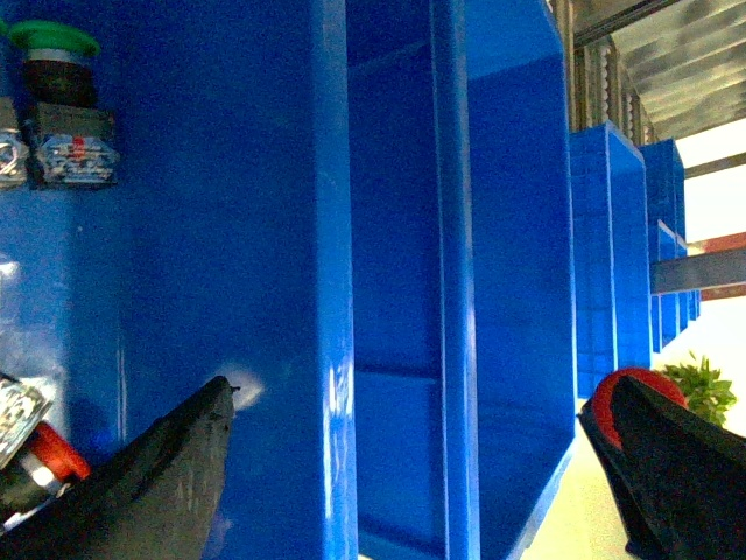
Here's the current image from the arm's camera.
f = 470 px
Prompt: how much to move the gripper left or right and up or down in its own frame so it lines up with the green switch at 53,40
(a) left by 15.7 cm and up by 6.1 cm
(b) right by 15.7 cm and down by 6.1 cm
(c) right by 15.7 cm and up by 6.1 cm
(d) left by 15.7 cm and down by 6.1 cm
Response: (a) left by 15.7 cm and up by 6.1 cm

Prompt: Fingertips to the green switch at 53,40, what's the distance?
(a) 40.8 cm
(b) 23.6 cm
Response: (b) 23.6 cm

